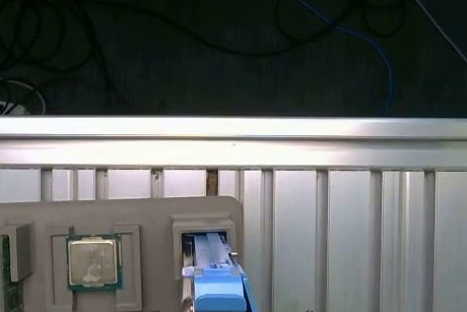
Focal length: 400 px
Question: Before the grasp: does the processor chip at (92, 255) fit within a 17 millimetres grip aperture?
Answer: no

